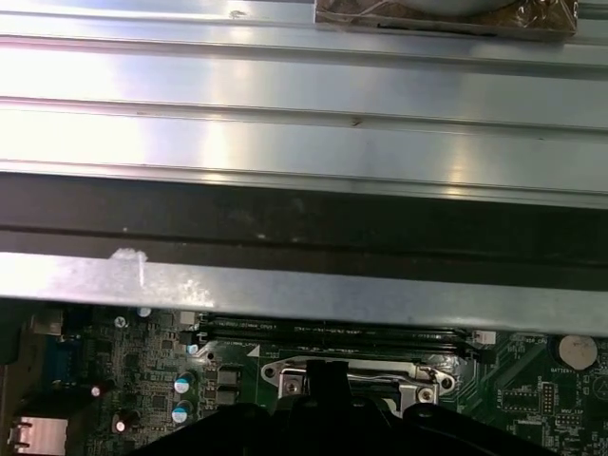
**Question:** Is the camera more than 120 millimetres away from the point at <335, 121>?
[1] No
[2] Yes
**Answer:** 2

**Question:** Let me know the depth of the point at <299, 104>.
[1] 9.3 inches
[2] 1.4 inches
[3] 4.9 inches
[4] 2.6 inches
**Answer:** 1

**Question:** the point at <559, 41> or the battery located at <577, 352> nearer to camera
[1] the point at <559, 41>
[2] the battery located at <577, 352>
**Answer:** 2

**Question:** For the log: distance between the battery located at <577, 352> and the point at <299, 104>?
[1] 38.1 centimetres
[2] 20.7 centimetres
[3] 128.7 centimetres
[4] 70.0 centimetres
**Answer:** 2

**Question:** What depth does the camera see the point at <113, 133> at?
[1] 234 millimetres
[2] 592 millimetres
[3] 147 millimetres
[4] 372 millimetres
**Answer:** 1

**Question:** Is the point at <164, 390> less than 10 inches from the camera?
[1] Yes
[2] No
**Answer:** 1

